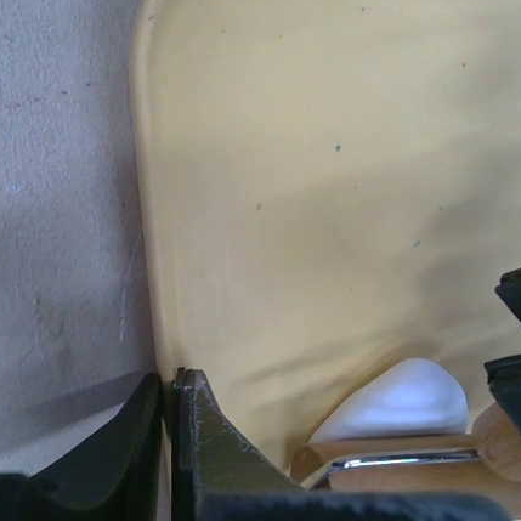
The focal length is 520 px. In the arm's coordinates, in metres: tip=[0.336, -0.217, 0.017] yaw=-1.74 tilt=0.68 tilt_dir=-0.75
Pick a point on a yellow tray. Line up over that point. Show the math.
Yellow tray: at (398, 145)
Going straight down, the gripper lands at: (172, 372)
Error right in the picture ≈ 0.075 m
Error up in the picture ≈ 0.064 m
Picture right, in the arm's axes = (cos(yaw), sin(yaw)) = (cos(-1.74), sin(-1.74)) = (-0.168, -0.986)
Picture up, in the arm's axes = (-sin(yaw), cos(yaw)) = (0.986, -0.168)
Move = error right × picture right + error up × picture up = 0.075 × (-0.168, -0.986) + 0.064 × (0.986, -0.168) = (0.051, -0.085) m
Target = tip + move = (0.336, -0.217) + (0.051, -0.085) = (0.387, -0.302) m
Length of the move = √(0.051² + (-0.085)²) = 0.099 m
Lined up to begin with (within 0.02 m)? 0.099 ≥ 0.02, so no
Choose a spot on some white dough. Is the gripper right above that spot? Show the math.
White dough: at (409, 403)
Going straight down, the gripper lands at: (172, 372)
Error right in the picture ≈ 0.090 m
Error up in the picture ≈ -0.026 m
Picture right, in the arm's axes = (cos(yaw), sin(yaw)) = (cos(-1.74), sin(-1.74)) = (-0.168, -0.986)
Picture up, in the arm's axes = (-sin(yaw), cos(yaw)) = (0.986, -0.168)
Move = error right × picture right + error up × picture up = 0.090 × (-0.168, -0.986) + (-0.026) × (0.986, -0.168) = (-0.041, -0.084) m
Target = tip + move = (0.336, -0.217) + (-0.041, -0.084) = (0.295, -0.301) m
Length of the move = √((-0.041)² + (-0.084)²) = 0.093 m
Lined up (within 0.02 m)? 0.093 ≥ 0.02, so no
